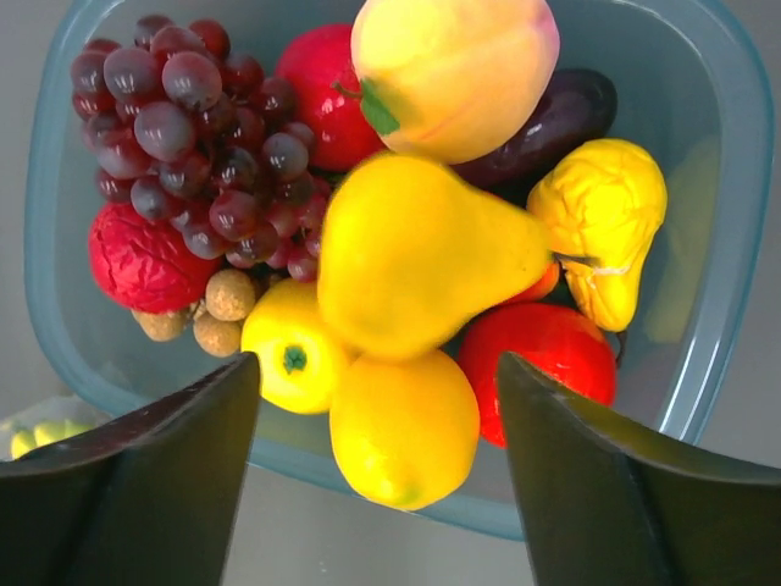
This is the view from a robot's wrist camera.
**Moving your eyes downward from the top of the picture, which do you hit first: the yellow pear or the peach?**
the peach

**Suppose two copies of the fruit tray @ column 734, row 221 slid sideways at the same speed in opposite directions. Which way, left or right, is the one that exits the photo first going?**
right

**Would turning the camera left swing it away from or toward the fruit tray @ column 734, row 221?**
away from

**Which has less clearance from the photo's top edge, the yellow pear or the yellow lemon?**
the yellow pear

